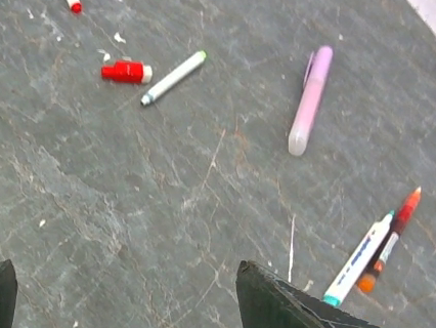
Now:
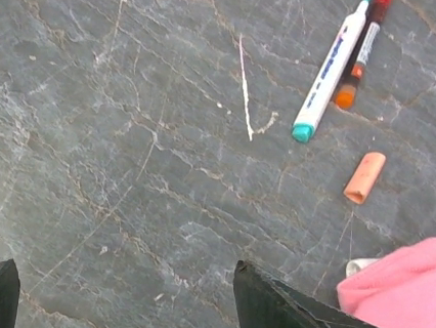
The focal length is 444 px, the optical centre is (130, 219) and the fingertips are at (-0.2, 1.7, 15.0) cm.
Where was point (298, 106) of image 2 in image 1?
[330, 281]
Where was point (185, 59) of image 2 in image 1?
[250, 222]
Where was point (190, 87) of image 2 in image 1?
[250, 244]
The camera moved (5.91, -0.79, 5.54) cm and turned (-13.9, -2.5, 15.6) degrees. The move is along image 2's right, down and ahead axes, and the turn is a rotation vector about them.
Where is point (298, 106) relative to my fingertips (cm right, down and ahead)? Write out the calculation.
In image 1: (330, 281)
Lens distortion: small
Corrected for the turn = (330, 281) rotated by (13.9, 2.5, -15.6) degrees = (351, 113)
Disparity in x = 351 - 298 = 53 px
Pixels from centre = 351 - 130 = 221 px
Depth = (focal length * move right - pixels from centre * move ahead) / disparity = (444 * 5.91 - 221 * 5.54) / 53 = (2624.04 - 1224.34) / 53 = 1399.7 / 53 = 26.4 cm
Right of the camera = (x - centre x) * depth / focal length = (298 - 130) * 26.4 / 444 = 10.0 cm
Down from the camera = (y - centre y) * depth / focal length = (106 - 219) * 26.4 / 444 = -6.7 cm
From the fingertips = (right, down, depth) - fingertips = (10.0, -6.7, 26.4) - (-0.2, 1.7, 15.0) = (10.2, -8.4, 11.4) cm
Between the fingers? no
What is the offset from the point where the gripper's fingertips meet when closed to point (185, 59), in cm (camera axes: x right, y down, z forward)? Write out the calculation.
In image 1: (250, 222)
Lens distortion: small
Corrected for the turn = (250, 222) rotated by (13.9, 2.5, -15.6) degrees = (257, 76)
Disparity in x = 257 - 185 = 72 px
Pixels from centre = 257 - 130 = 127 px
Depth = (focal length * move right - pixels from centre * move ahead) / disparity = (444 * 5.91 - 127 * 5.54) / 72 = (2624.04 - 703.58) / 72 = 1920.46 / 72 = 26.7 cm
Right of the camera = (x - centre x) * depth / focal length = (185 - 130) * 26.7 / 444 = 3.3 cm
Down from the camera = (y - centre y) * depth / focal length = (59 - 219) * 26.7 / 444 = -9.6 cm
From the fingertips = (right, down, depth) - fingertips = (3.3, -9.6, 26.7) - (-0.2, 1.7, 15.0) = (3.5, -11.3, 11.7) cm
Between the fingers? no
